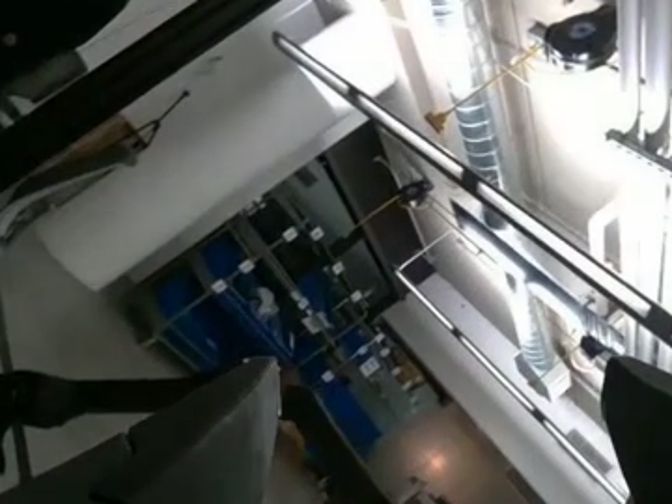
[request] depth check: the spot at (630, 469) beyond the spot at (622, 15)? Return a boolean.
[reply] False
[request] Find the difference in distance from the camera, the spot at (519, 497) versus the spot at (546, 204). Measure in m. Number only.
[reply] 0.54
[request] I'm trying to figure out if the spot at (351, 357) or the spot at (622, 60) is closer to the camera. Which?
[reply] spot at (622, 60)
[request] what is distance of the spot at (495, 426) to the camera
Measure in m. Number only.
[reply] 3.97
